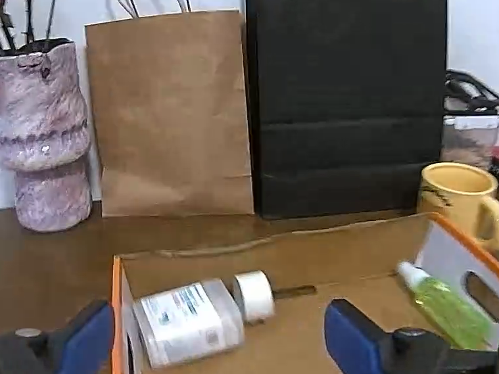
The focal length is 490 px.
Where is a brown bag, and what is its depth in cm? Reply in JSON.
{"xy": [166, 77], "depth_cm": 61.2}
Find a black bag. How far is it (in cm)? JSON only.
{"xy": [346, 45], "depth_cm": 56.5}
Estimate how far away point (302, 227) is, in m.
0.622
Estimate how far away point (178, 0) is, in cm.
62.8
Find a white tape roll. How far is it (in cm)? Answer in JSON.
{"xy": [250, 288], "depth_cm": 42.6}
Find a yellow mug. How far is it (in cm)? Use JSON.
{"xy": [470, 198], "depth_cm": 51.1}
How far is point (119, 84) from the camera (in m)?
0.624
